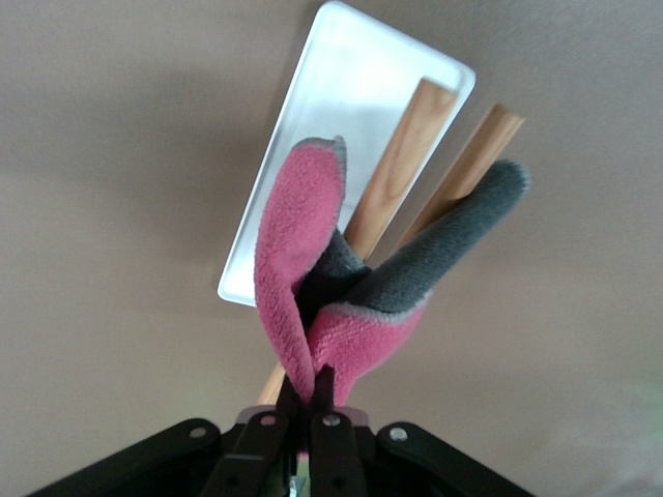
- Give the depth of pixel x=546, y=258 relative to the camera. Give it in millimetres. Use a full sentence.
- The camera is separated from pixel x=546, y=258 by 367 mm.
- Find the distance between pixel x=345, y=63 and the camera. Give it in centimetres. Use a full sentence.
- From the viewpoint of this photo, pixel x=345, y=63 is 24.2 cm away.
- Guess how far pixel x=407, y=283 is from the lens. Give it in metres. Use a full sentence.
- The depth of pixel x=407, y=283 is 0.169 m.
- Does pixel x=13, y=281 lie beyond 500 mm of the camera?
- No
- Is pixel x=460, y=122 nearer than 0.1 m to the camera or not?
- No
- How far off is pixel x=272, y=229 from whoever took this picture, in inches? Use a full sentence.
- The depth of pixel x=272, y=229 is 5.8 in.
